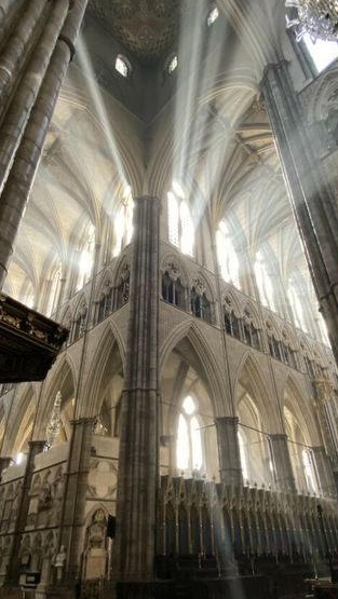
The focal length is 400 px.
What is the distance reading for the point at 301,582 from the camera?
11665 millimetres

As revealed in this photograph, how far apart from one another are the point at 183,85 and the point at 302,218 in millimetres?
11734

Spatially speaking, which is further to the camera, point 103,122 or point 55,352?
point 103,122

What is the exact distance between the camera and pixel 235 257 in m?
23.4

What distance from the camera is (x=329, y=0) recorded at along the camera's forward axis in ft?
23.0

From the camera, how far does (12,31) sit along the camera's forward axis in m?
5.02

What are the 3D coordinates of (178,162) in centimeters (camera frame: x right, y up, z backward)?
(49, 643, -1928)

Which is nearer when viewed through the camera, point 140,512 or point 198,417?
point 140,512

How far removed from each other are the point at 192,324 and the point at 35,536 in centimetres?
1033

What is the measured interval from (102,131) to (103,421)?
46.2 ft

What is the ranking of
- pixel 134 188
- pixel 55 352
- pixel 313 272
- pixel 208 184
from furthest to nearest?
pixel 208 184, pixel 134 188, pixel 313 272, pixel 55 352

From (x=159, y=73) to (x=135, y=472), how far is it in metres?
19.3

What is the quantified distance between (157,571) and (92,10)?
22326 mm

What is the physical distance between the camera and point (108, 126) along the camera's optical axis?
60.7ft

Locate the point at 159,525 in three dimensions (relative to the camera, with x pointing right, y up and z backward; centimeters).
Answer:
(-26, -617, -1042)

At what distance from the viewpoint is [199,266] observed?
18573mm

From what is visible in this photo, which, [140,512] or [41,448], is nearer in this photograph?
[140,512]

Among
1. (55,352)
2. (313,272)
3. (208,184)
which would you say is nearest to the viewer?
(55,352)

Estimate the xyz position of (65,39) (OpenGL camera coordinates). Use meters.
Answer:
(-1.59, 3.99, -6.47)

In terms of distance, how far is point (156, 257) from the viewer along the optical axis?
1546cm

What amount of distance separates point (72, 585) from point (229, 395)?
855 centimetres

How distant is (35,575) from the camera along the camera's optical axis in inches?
567

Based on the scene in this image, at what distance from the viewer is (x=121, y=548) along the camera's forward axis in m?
10.1
